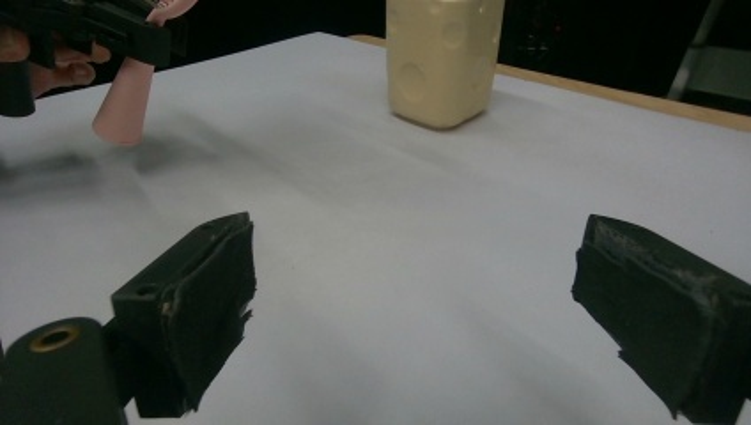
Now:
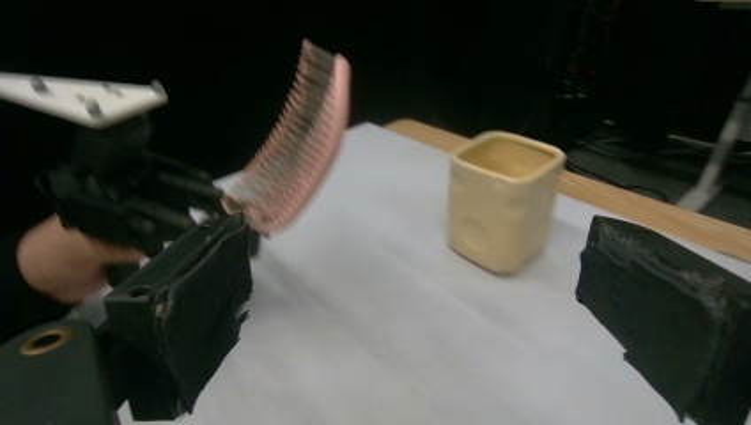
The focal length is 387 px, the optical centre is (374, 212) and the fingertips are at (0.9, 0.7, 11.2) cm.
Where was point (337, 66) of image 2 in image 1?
out of view
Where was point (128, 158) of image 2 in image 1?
out of view
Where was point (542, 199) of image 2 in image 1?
[482, 34]
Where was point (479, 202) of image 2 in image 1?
[415, 40]
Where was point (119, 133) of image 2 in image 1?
out of view
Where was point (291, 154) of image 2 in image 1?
out of view
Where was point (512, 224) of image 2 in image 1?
[450, 56]
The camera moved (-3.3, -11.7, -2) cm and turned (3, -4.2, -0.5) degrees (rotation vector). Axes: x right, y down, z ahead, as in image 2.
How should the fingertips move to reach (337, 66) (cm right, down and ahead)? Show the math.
Same point in image 1: out of view, so can't triangulate
Depth by eye ≈ 20.4 cm
Right of the camera = (x - centre x) × depth / focal length = (337 - 374) × 20.4 / 387 = -2.0 cm
Down from the camera = (y - centre y) × depth / focal length = (66 - 212) × 20.4 / 387 = -7.7 cm
Offset = (right, down, depth) - fingertips = (-2.0, -7.7, 20.4) - (0.9, 0.7, 11.2) = (-2.9, -8.4, 9.2) cm
Is that point where the fingertips would close? no
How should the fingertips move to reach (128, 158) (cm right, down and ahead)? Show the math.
Same point in image 1: out of view, so can't triangulate
Depth by eye ≈ 26.9 cm
Right of the camera ≈ -17.3 cm
Down from the camera ≈ -3.8 cm
Offset = (right, down, depth) - fingertips = (-17.3, -3.8, 26.9) - (0.9, 0.7, 11.2) = (-18.2, -4.5, 15.7) cm
Is that point where the fingertips would close? no
